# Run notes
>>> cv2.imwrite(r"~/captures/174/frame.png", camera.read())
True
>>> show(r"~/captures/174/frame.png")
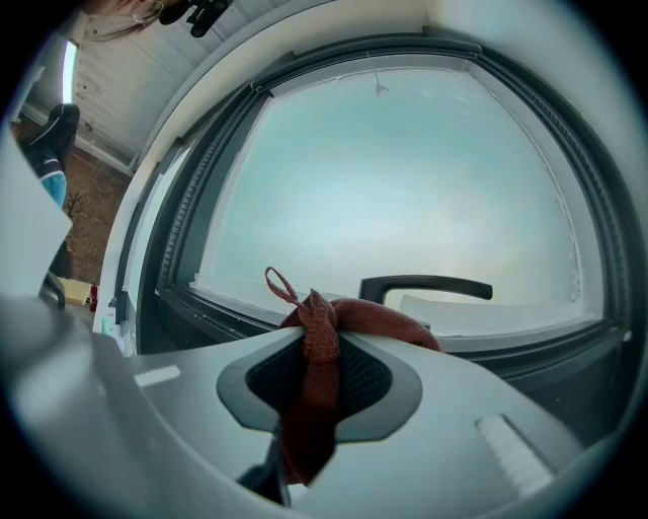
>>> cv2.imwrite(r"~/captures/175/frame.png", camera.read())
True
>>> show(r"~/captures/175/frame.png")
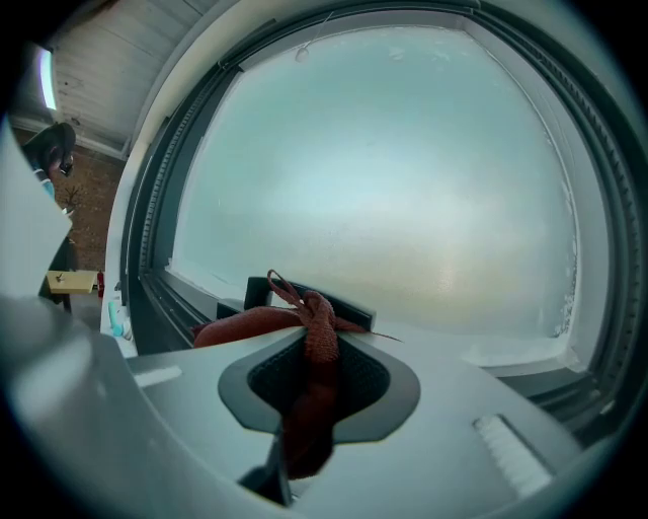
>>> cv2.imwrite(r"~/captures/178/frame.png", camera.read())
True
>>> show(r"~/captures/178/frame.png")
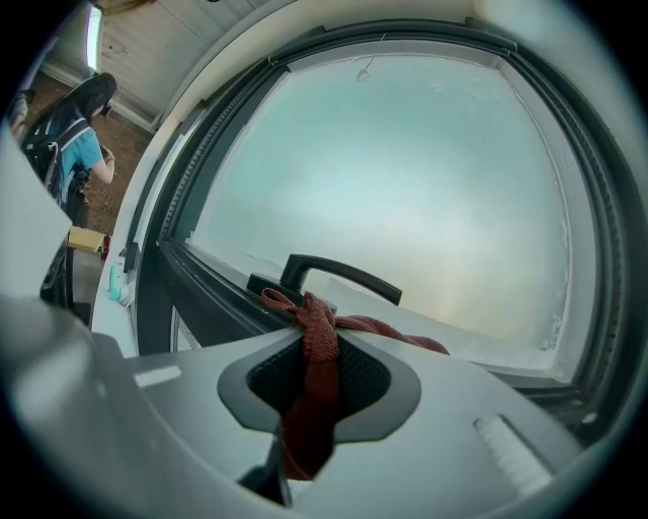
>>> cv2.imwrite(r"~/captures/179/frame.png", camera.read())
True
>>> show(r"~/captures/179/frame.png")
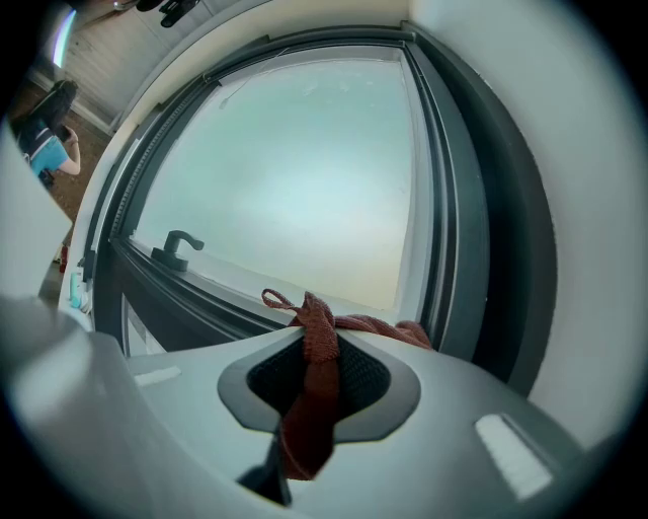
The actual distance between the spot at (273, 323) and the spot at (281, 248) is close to 9.8cm.
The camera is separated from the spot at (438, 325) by 8.7cm.
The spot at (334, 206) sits 19.8cm from the camera.
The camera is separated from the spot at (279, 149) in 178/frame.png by 27.4cm.
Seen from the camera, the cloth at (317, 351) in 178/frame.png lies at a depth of 8.4cm.
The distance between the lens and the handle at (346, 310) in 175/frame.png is 9.3cm.
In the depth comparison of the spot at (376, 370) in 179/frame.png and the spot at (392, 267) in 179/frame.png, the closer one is the spot at (376, 370) in 179/frame.png.
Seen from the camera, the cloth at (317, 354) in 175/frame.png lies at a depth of 8.6cm.
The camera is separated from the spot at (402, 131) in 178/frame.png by 18.3cm.
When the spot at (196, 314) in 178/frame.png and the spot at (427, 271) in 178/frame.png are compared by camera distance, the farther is the spot at (196, 314) in 178/frame.png.
